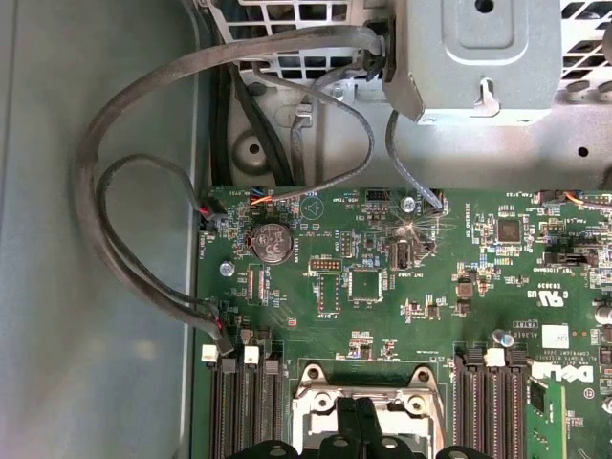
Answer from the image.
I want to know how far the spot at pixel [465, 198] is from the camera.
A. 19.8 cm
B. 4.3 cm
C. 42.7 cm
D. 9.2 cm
A
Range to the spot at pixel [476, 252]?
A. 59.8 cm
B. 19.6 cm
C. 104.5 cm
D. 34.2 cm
B
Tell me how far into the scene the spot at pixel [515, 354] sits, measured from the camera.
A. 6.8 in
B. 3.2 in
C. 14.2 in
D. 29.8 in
A
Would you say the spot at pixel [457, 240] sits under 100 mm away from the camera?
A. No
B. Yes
A
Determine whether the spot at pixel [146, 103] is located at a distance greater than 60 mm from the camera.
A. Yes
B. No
A
